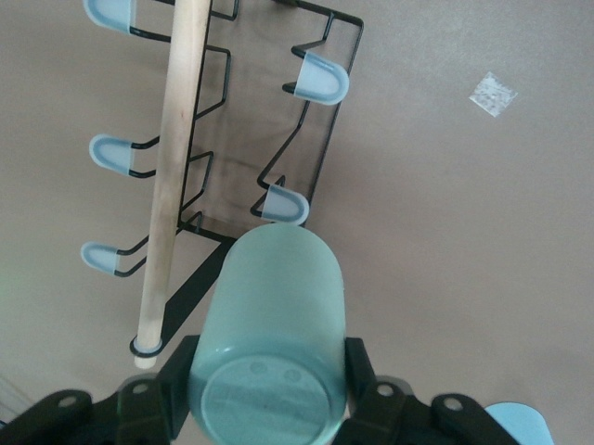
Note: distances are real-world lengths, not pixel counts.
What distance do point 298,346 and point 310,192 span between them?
9.31 inches

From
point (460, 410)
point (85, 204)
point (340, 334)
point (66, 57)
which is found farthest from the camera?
point (85, 204)

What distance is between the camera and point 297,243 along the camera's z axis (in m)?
0.183

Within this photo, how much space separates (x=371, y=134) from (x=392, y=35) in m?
0.080

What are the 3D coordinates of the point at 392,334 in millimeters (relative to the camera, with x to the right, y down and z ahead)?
(101, 120, 389)

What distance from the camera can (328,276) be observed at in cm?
17.1

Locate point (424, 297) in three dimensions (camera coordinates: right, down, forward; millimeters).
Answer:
(128, 75, 367)

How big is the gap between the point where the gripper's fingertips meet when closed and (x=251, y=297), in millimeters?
37

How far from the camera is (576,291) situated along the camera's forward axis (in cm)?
33.8

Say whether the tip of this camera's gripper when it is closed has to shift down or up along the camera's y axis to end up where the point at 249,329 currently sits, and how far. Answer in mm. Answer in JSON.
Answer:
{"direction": "up", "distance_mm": 22}

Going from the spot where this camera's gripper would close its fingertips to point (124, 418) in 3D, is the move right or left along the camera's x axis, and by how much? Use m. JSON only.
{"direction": "left", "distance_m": 0.038}

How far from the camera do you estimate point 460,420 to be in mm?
98

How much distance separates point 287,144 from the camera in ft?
0.914

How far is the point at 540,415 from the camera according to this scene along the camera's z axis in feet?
1.294

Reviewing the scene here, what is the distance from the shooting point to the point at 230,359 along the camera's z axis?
0.121 m

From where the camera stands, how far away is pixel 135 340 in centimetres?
21.7

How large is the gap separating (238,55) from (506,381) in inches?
16.96

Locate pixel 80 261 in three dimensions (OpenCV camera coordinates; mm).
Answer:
(-262, 46, 427)

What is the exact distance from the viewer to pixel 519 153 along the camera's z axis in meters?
0.303

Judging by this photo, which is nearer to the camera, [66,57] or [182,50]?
[182,50]

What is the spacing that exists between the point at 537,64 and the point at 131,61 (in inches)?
13.65

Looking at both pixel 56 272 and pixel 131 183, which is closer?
pixel 131 183

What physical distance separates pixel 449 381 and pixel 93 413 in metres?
0.391

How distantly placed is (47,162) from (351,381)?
0.407 metres

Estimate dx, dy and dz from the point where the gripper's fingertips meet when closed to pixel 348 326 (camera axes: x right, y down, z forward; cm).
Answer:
(6.5, 5.4, 23.2)

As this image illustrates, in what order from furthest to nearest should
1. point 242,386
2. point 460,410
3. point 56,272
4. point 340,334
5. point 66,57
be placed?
1. point 56,272
2. point 66,57
3. point 340,334
4. point 242,386
5. point 460,410

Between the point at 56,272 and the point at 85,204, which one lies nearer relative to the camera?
the point at 85,204
